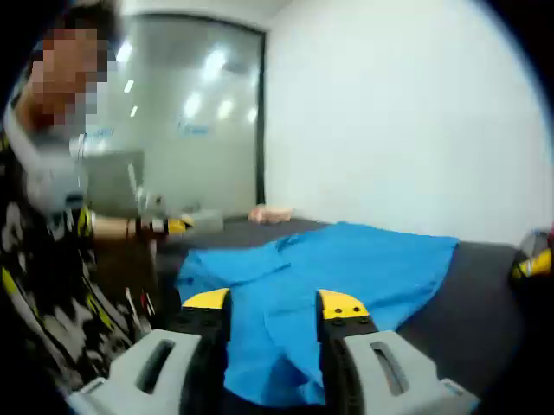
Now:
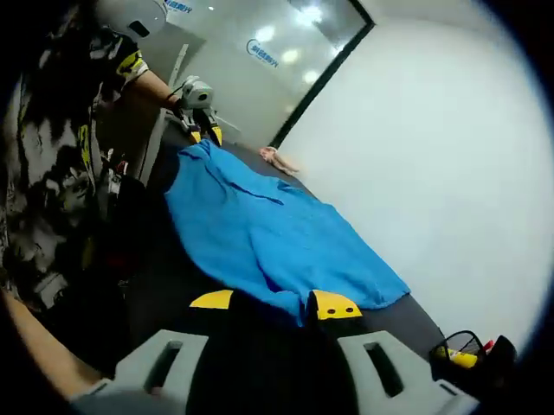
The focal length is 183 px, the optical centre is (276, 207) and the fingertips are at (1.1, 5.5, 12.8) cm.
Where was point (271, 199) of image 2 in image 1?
[276, 269]
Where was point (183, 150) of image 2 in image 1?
[179, 276]
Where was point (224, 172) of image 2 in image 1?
[222, 276]
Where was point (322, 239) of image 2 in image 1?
[343, 265]
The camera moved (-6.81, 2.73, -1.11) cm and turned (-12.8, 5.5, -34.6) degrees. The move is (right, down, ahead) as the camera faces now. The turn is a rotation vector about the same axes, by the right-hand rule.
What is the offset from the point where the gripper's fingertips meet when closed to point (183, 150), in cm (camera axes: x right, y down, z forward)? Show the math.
Match in image 1: (179, 276)
Lens distortion: too large to triangulate
Depth ≈ 26.9 cm
Right of the camera ≈ -15.5 cm
Down from the camera ≈ -9.5 cm
Offset = (right, down, depth) − fingertips = (-15.5, -9.5, 26.9) − (1.1, 5.5, 12.8) = (-16.6, -15.0, 14.1) cm
Would closing now pinch that exact spot? no
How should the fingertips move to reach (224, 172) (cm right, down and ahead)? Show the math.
Match in image 1: (222, 276)
Lens distortion: too large to triangulate
Depth ≈ 31.7 cm
Right of the camera ≈ -9.3 cm
Down from the camera ≈ -6.3 cm
Offset = (right, down, depth) − fingertips = (-9.3, -6.3, 31.7) − (1.1, 5.5, 12.8) = (-10.4, -11.8, 18.9) cm
Would closing now pinch that exact spot? no
